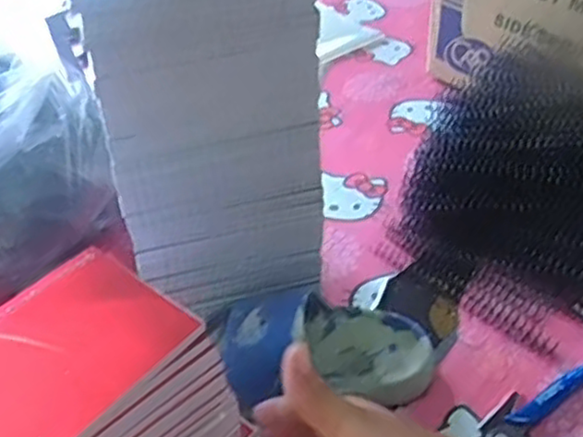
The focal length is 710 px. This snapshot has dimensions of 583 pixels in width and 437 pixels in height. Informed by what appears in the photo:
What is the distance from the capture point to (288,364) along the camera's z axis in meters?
0.345

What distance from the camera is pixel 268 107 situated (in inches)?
17.09

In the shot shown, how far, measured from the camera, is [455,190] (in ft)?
1.894

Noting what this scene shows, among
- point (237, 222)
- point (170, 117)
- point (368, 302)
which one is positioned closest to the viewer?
point (170, 117)

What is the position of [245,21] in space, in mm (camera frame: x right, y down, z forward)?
(-26, -113, 401)

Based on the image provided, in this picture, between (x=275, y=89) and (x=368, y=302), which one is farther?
(x=368, y=302)

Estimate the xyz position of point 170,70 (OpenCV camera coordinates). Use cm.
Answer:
(-7.0, -8.5, 40.6)

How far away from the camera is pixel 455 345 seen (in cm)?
52.2

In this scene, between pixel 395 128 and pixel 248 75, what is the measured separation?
353 mm

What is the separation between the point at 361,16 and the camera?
0.990 metres

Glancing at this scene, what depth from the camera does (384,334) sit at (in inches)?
20.24

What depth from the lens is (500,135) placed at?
0.585 metres

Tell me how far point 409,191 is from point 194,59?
0.841ft

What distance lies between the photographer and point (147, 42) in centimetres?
39.2

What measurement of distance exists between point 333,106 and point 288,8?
387 mm

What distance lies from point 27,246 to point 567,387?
0.394 metres

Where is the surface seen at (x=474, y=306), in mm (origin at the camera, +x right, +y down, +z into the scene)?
(141, 67, 541)

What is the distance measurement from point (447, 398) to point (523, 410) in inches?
1.97

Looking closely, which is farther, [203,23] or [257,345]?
[257,345]

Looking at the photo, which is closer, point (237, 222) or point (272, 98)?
point (272, 98)

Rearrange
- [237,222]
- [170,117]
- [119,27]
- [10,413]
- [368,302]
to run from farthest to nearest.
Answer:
1. [368,302]
2. [237,222]
3. [170,117]
4. [119,27]
5. [10,413]

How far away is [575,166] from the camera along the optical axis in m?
0.551

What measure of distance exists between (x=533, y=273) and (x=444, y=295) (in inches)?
2.75
